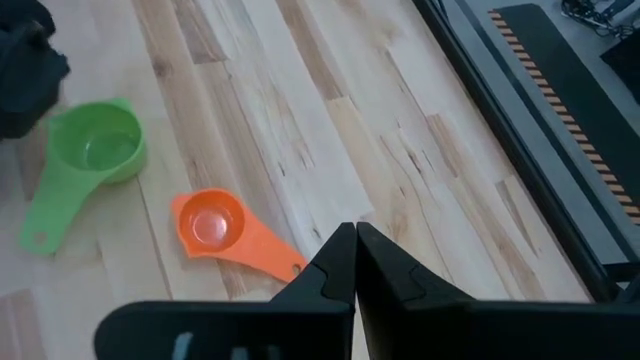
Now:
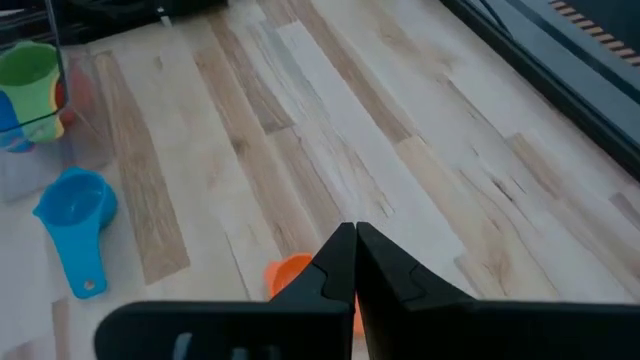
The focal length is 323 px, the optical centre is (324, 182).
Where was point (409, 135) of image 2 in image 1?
[341, 95]
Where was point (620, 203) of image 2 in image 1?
[501, 188]
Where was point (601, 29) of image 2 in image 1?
[522, 48]
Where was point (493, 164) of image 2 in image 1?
[411, 137]
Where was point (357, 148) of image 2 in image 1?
[288, 97]
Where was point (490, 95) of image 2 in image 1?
[421, 74]
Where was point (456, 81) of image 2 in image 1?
[394, 54]
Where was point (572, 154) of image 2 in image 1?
[476, 141]
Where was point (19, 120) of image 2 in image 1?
out of view
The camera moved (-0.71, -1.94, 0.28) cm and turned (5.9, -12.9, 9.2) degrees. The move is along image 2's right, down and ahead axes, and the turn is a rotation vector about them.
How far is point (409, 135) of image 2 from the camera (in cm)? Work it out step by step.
In image 1: (341, 95)
Lens distortion: small
Without the rotation = (341, 95) rotated by (-5.9, 12.9, -9.2) degrees = (403, 120)
Shift in y = 120 - 135 = -15 px
Pixels from centre = 120 - 182 = -62 px
Depth = (focal length * move down - pixels from centre * move ahead) / shift = (323 * (-1.94) - (-62) * 0.28) / (-15) = (-626.62 - (-17.36)) / (-15) = -609.26 / (-15) = 40.6 cm
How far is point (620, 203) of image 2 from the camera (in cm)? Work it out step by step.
In image 1: (501, 188)
Lens distortion: small
Without the rotation = (501, 188) rotated by (-5.9, 12.9, -9.2) degrees = (613, 185)
Shift in y = 185 - 203 = -18 px
Pixels from centre = 185 - 182 = 3 px
Depth = (focal length * move down - pixels from centre * move ahead) / shift = (323 * (-1.94) - 3 * 0.28) / (-18) = (-626.62 - 0.84) / (-18) = -627.46 / (-18) = 34.9 cm
